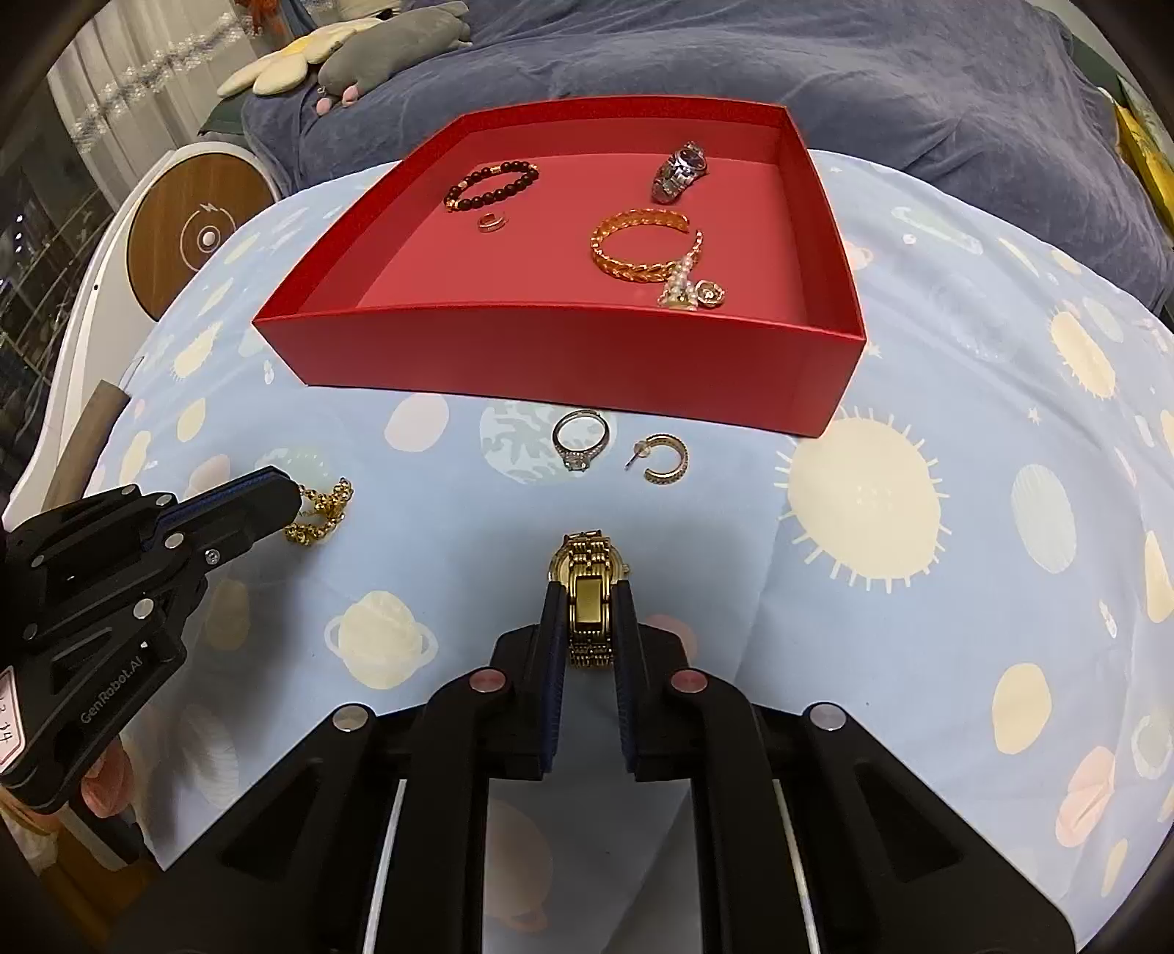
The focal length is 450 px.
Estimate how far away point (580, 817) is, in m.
0.102
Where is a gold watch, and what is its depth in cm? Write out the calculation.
Location: (585, 564)
Edges: (571, 663), (596, 530)
Size in pixels = sqrt((596 - 571)^2 + (663 - 530)^2) = 135 px
Actual size: about 4.0 cm
Depth = focal length * actual size / size in pixels = 450 * 4.0 / 135 = 13.3 cm
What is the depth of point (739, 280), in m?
0.187
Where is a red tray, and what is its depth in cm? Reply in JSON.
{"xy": [442, 306], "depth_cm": 13.2}
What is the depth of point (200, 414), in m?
0.215
